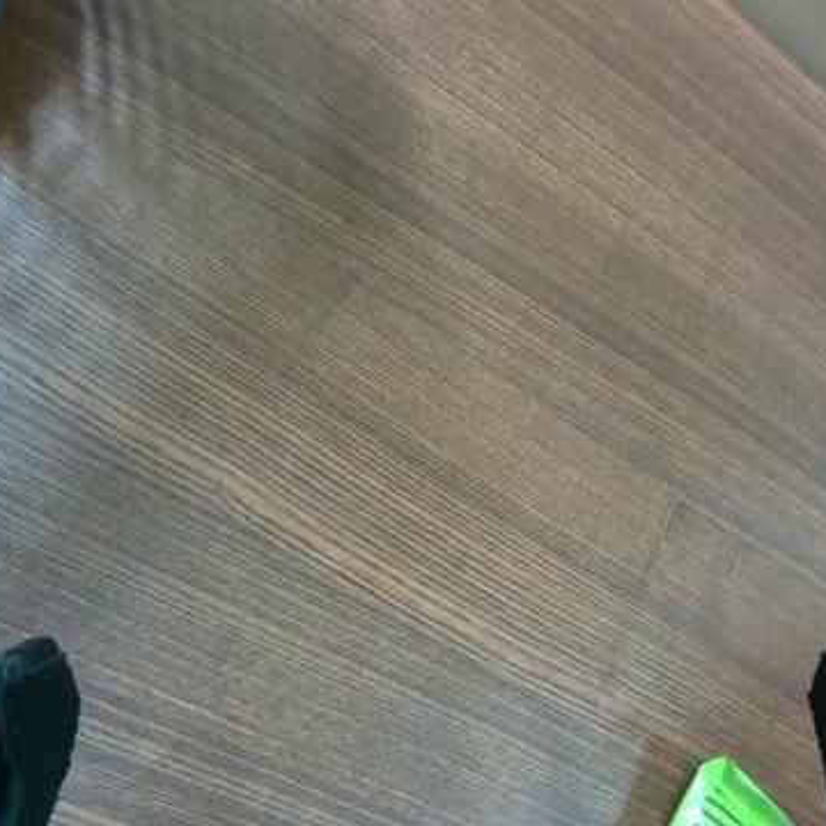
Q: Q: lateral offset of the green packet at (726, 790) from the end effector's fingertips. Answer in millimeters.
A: right by 103 millimetres
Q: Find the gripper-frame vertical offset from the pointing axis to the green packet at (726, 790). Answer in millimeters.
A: down by 171 millimetres
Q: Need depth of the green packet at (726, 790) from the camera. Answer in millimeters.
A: 272 millimetres
